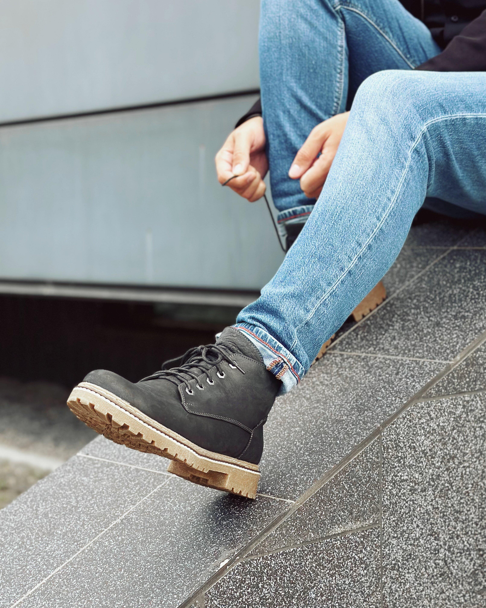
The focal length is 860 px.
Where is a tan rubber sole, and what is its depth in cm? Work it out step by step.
Pixel: (160, 442)
Edge pixels: (69, 395), (255, 490)
Apparent span = √((255 - 69)² + (490 - 395)²) = 209 px
Real span ≈ 28.5 cm
Distance from the camera = focal length · real span / apparent span = 860 · 28.5 / 209 = 117.3 cm
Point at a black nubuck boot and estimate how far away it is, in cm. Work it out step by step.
Pixel: (190, 413)
Edge pixels: (67, 404), (266, 416)
Apparent span = √((266 - 67)² + (416 - 404)²) = 199 px
Real span ≈ 28.5 cm
Distance from the camera = focal length · real span / apparent span = 860 · 28.5 / 199 = 123.2 cm
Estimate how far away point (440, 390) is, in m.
1.415
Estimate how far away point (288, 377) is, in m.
1.254
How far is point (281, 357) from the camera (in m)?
1.243
